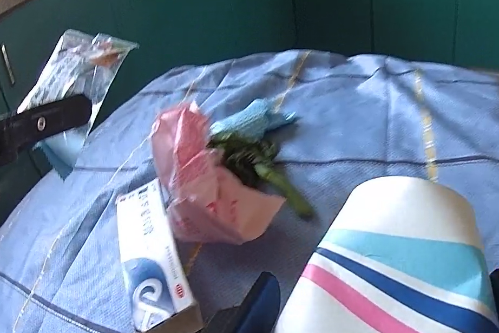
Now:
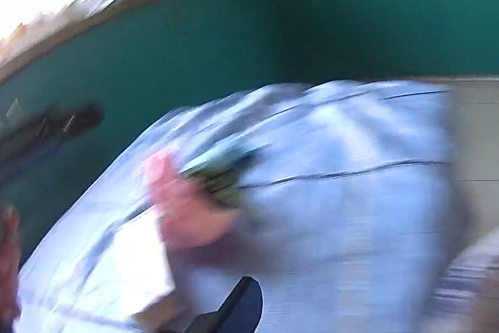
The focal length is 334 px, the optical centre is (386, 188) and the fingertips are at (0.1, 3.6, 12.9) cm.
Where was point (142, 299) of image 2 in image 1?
[144, 301]
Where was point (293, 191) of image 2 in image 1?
[345, 176]
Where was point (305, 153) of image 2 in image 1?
[355, 131]
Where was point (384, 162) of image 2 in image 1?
[451, 155]
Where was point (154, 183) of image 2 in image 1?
[165, 145]
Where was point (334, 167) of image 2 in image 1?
[392, 153]
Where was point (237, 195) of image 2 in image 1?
[273, 174]
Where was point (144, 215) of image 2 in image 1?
[146, 187]
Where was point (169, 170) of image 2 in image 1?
[188, 129]
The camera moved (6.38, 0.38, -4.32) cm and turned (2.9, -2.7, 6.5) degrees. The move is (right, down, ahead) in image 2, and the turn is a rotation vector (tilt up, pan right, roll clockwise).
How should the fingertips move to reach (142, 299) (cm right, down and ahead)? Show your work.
In image 1: (144, 301)
Lens distortion: large, but it mostly cancels out here
Corrected for the turn = (144, 301) rotated by (-2.9, 2.7, -6.5) degrees = (178, 342)
Shift in y = 342 - 299 = 43 px
Pixels from centre = 342 - 188 = 154 px
Depth = (focal length * move down - pixels from centre * move ahead) / shift = (334 * 0.38 - 154 * (-4.32)) / 43 = (126.92 - (-665.28)) / 43 = 792.2 / 43 = 18.4 cm
Right of the camera: about -17.6 cm
Down from the camera: about 8.0 cm
Offset = (right, down, depth) - fingertips = (-17.6, 8.0, 18.4) - (0.1, 3.6, 12.9) = (-17.7, 4.4, 5.5) cm
Between the fingers? no
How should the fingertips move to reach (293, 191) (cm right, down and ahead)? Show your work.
In image 1: (345, 176)
Lens distortion: small
Corrected for the turn = (345, 176) rotated by (-2.9, 2.7, -6.5) degrees = (361, 197)
Shift in x = 361 - 293 = 68 px
Pixels from centre = 361 - 386 = -25 px
Depth = (focal length * move right - pixels from centre * move ahead) / shift = (334 * 6.38 - (-25) * (-4.32)) / 68 = (2130.92 - 108) / 68 = 2022.92 / 68 = 29.7 cm
Right of the camera: about -8.5 cm
Down from the camera: about 0.2 cm
Offset = (right, down, depth) - fingertips = (-8.5, 0.2, 29.7) - (0.1, 3.6, 12.9) = (-8.6, -3.4, 16.8) cm
Between the fingers? no
